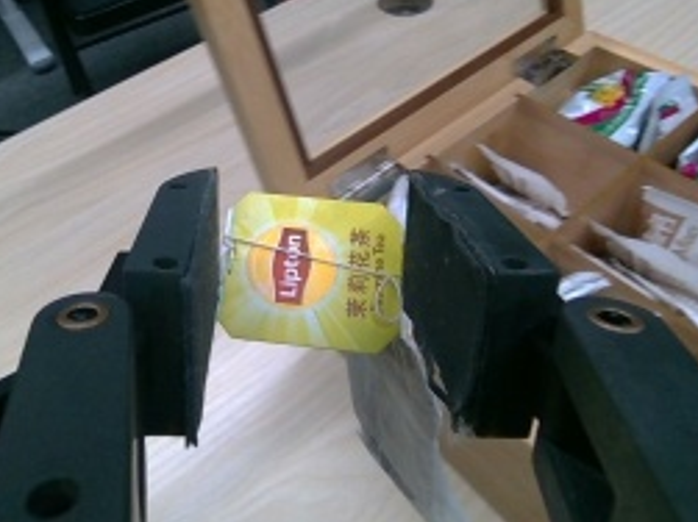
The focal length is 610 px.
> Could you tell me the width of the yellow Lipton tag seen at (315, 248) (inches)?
Approximately 1.2 inches
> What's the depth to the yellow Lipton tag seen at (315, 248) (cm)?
Approximately 10.8 centimetres
